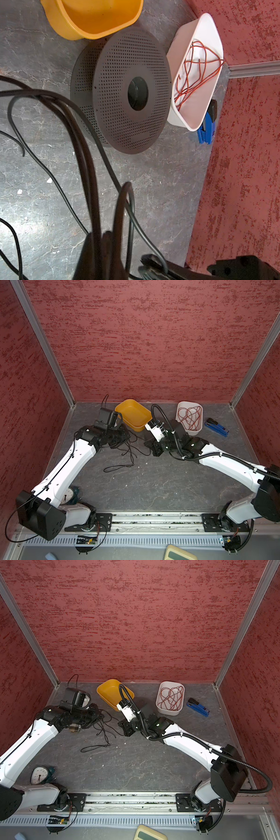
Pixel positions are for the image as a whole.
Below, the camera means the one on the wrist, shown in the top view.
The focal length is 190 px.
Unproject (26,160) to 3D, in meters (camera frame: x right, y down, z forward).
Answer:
(-0.172, 0.030, 0.263)

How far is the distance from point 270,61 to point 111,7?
2.147 ft

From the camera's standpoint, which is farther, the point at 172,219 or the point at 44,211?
the point at 172,219

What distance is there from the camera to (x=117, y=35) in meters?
0.281

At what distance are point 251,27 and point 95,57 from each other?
0.541 metres

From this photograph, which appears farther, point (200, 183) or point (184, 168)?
point (200, 183)

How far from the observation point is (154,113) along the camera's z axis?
1.248 feet

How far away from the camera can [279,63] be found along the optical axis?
0.757 meters

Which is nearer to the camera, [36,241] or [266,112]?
[36,241]

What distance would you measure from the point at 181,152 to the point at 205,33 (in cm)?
30.5

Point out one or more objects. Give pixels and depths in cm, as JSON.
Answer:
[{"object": "spool", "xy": [123, 91], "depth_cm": 30.8}]

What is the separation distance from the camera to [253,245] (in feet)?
2.310

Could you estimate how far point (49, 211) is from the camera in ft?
0.997

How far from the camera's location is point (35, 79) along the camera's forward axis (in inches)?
10.14

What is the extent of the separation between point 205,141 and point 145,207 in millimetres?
299

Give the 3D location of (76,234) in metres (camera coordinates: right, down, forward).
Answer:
(-0.123, 0.170, 0.354)

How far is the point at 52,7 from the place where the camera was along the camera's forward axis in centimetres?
22.8

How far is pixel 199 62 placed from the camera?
0.590 metres
